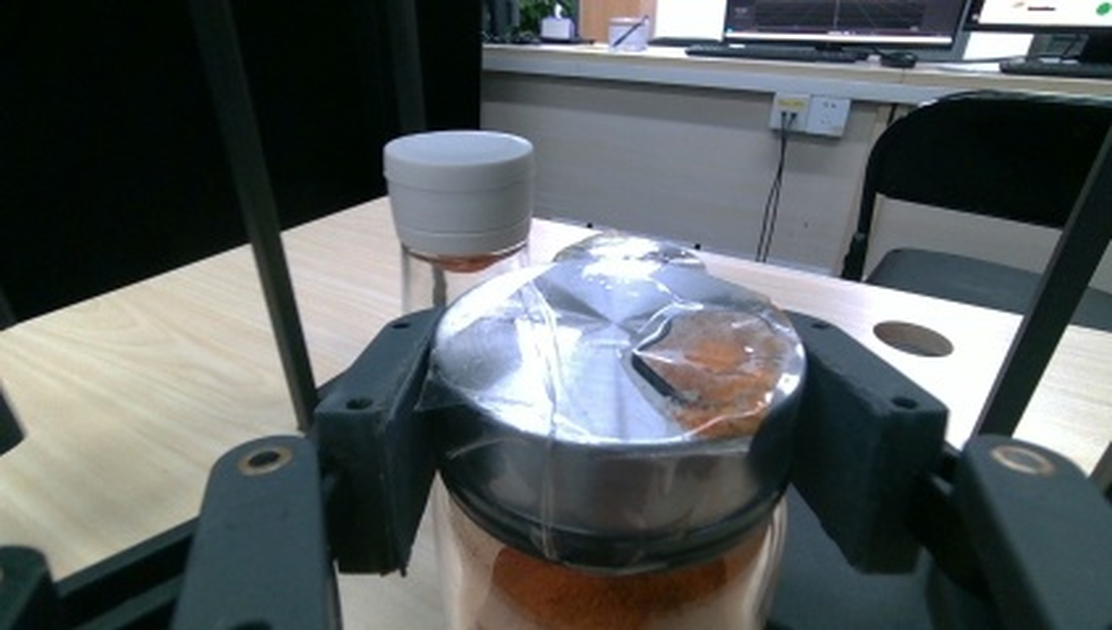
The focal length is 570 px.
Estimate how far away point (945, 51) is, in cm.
154.9
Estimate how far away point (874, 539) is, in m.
0.074
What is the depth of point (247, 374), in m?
0.360
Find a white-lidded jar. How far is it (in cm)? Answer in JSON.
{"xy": [457, 171], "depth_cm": 20.4}
